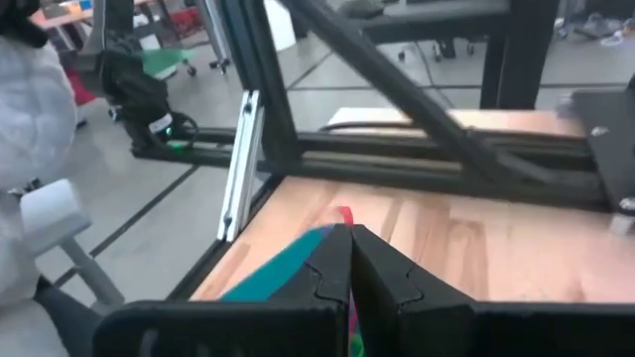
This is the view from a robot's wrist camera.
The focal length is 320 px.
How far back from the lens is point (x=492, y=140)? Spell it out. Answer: Thirty-four centimetres
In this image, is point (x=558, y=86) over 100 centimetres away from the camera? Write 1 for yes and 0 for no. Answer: 1
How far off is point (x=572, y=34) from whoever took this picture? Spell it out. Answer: Two hundred eighty-one centimetres
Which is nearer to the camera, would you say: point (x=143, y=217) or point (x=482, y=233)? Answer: Point (x=482, y=233)
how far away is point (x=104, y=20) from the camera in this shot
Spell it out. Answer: Thirty-nine centimetres
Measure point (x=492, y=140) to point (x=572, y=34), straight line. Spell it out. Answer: Three hundred forty-five centimetres
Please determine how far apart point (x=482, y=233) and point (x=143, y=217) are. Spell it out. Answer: One hundred eighty-five centimetres
